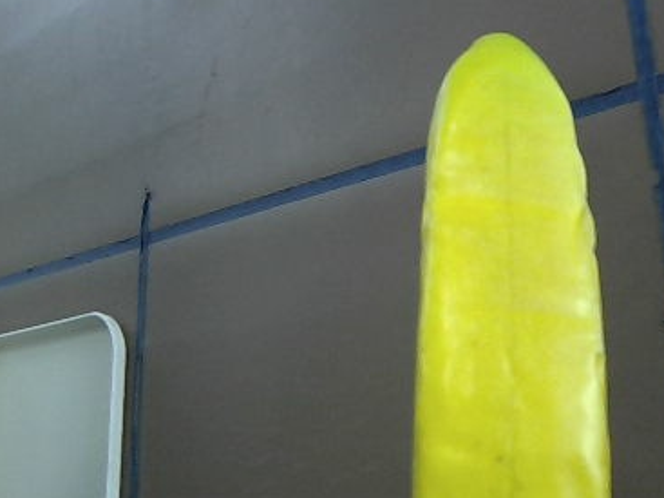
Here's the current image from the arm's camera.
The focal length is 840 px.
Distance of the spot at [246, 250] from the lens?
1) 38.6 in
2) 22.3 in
2
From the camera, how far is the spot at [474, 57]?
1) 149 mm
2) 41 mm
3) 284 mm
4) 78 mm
1
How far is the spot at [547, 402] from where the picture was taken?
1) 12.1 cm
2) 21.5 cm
1
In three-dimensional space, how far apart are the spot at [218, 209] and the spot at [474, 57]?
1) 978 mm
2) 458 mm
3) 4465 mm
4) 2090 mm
2
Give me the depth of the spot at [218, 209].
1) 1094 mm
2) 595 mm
2
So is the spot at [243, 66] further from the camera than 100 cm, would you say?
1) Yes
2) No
2
